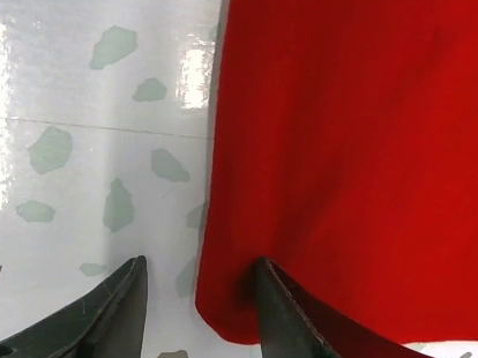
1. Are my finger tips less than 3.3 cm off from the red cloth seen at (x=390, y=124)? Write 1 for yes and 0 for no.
0
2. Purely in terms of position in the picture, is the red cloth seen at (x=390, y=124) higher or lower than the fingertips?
higher
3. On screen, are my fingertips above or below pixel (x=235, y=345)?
above
